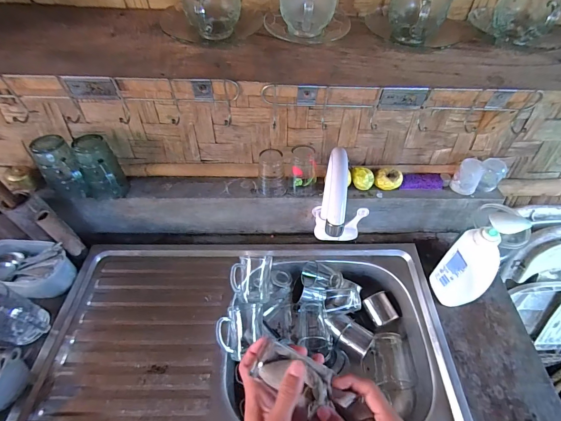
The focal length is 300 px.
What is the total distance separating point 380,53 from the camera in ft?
1.361

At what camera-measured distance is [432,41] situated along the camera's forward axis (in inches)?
17.05

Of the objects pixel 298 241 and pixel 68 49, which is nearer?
pixel 68 49

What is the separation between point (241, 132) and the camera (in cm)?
64.6

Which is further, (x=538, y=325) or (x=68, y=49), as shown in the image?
(x=538, y=325)

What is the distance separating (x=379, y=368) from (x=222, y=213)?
472 mm

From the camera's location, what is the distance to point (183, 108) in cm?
60.4

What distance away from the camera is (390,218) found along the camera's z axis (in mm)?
706

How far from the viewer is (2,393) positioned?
1.588ft

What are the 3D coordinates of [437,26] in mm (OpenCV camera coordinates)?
(216, -253, 403)

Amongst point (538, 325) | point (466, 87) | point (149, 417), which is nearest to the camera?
point (466, 87)

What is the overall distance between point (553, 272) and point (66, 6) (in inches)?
47.69

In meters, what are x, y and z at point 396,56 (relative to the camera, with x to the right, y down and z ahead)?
(0.161, -0.214, 0.410)

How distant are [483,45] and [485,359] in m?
0.543

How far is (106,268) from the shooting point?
699mm

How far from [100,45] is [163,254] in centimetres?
44.7

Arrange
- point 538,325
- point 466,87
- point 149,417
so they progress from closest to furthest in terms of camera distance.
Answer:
1. point 466,87
2. point 149,417
3. point 538,325

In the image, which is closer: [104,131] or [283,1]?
[283,1]

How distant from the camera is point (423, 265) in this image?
67.7cm

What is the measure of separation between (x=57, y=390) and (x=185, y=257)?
317mm

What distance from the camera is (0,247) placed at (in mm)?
661

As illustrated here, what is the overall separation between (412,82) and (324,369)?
0.363 metres

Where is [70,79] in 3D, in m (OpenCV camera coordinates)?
(-0.251, -0.157, 0.364)
